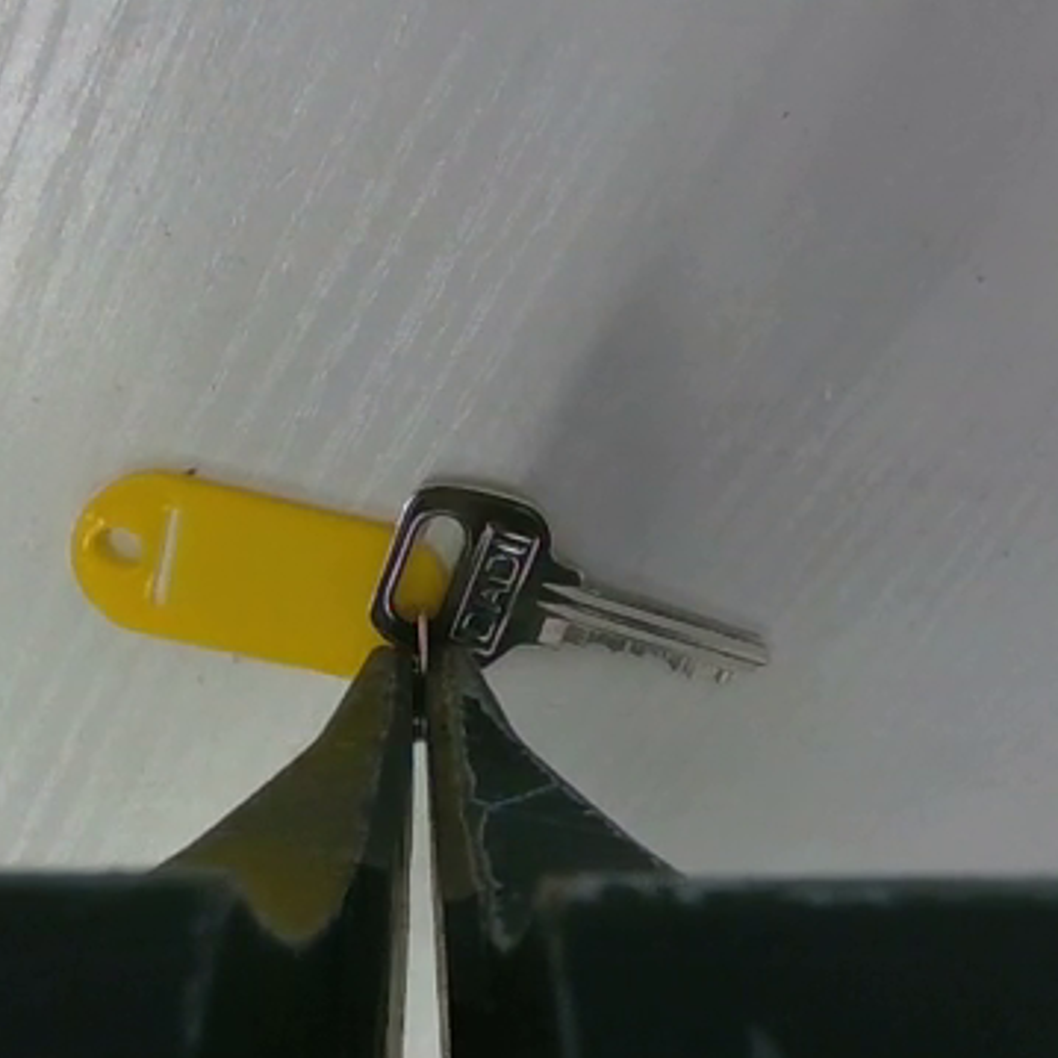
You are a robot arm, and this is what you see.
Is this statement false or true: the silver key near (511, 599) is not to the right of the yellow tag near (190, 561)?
false
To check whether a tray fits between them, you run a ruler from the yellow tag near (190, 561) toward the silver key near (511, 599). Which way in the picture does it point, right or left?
right
